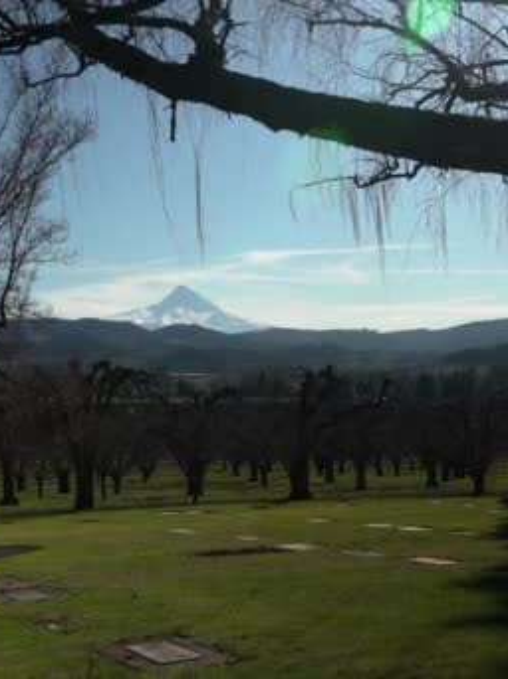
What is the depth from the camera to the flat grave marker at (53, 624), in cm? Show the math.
Opposite edges: (38, 624), (70, 623)
Actual span across the line of sight ≈ 30.3 cm
Span in the image = √((70 - 38)² + (624 - 623)²) = 32 px
Focal length ≈ 920 px
Depth = focal length × actual span / span in the image = 920 × 30.3 / 32 = 871.1 cm
